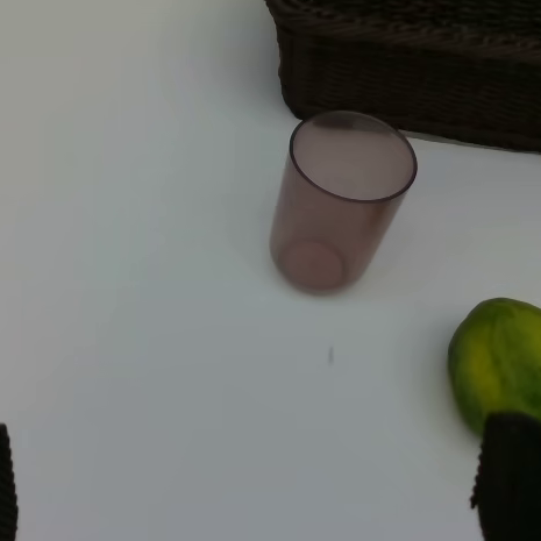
### How far in the gripper's pointing direction does the mauve cup lie beyond the fingertips in inches? Roughly is fine.
That'd be 12in.

### Horizontally speaking, is the green fruit right of the tool tip? (Y/N)
Y

### L/R offset to the dark brown basket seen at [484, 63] from the tips in inches? Roughly is fine.
It comes to 6in to the right.

### Tell me the sideways distance I'd have to cover to line up with the mauve cup. Give it in inches. Roughly is fine.
Probably 3in to the right.

### What is the forward (approach-axis) distance from the jaw tips to the dark brown basket in inches? Roughly is fine.
Close to 15in.

